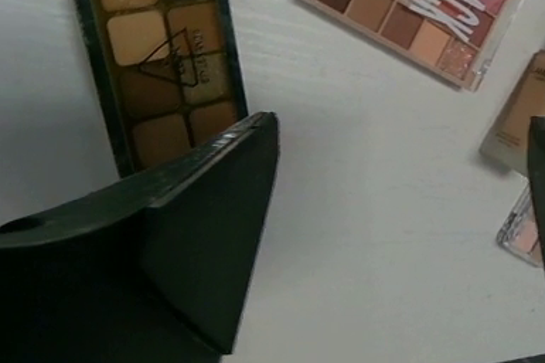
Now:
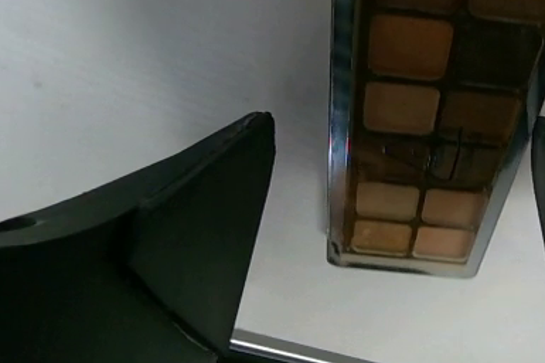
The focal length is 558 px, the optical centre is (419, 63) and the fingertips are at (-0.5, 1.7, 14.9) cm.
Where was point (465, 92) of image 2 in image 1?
[178, 8]
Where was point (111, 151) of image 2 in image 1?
out of view
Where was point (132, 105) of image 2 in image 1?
out of view
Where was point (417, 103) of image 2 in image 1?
[148, 28]
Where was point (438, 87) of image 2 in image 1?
[157, 10]
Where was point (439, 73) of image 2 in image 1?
out of view
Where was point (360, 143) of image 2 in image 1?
[120, 75]
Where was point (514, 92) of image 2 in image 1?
[210, 0]
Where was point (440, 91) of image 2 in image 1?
[161, 13]
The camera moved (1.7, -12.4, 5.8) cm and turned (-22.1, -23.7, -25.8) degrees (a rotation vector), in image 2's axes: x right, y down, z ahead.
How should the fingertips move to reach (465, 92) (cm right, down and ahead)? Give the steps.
Match in image 1: (178, 8)
Lens distortion: small
With the camera's turn undone = (178, 8) rotated by (22.1, 23.7, 25.8) degrees = (503, -271)
Parallax in y = -271 - 92 = -363 px
Pixels from centre = -271 - 63 = -334 px
Depth = (focal length * move down - pixels from centre * move ahead) / parallax = (558 * (-12.4) - (-334) * 5.8) / (-363) = (-6919.2 - (-1937.2)) / (-363) = -4982 / (-363) = 13.7 cm
Right of the camera = (x - centre x) * depth / focal length = (465 - 419) * 13.7 / 558 = 1.1 cm
Down from the camera = (y - centre y) * depth / focal length = (92 - 63) * 13.7 / 558 = 0.7 cm
Offset = (right, down, depth) - fingertips = (1.1, 0.7, 13.7) - (-0.5, 1.7, 14.9) = (1.6, -1.0, -1.2) cm
Between the fingers? maybe
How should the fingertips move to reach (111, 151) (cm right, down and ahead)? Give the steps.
Match in image 1: out of view, so can't triangulate
Depth ~ 17.1 cm
Right of the camera ~ -9.6 cm
Down from the camera ~ 2.7 cm
Offset = (right, down, depth) - fingertips = (-9.6, 2.7, 17.1) - (-0.5, 1.7, 14.9) = (-9.1, 1.0, 2.2) cm
Between the fingers? no
